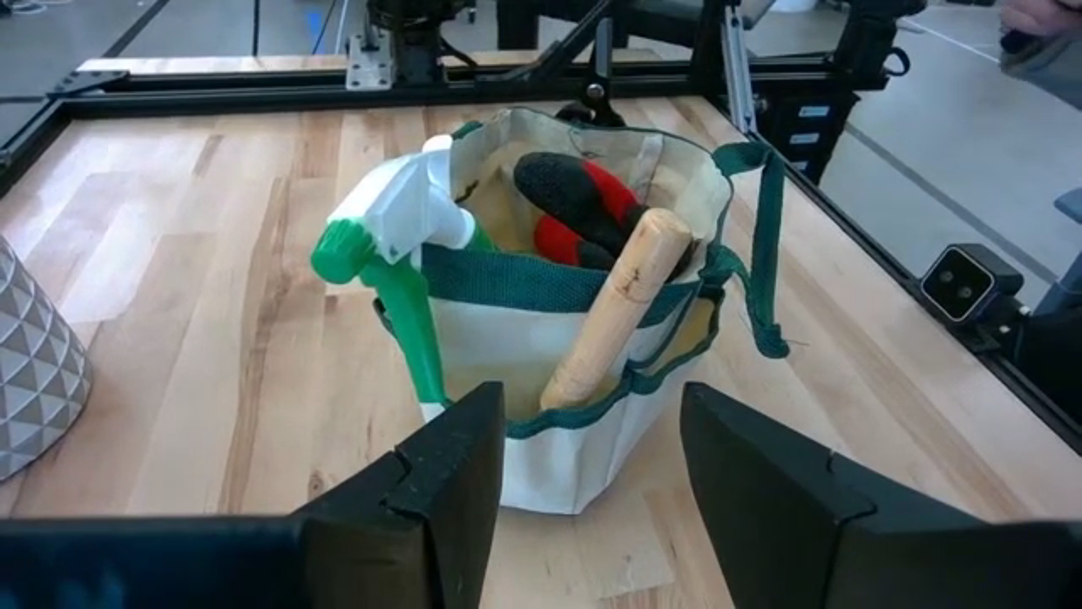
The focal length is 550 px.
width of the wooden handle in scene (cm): 1.7
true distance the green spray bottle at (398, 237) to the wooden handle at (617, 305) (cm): 7.4
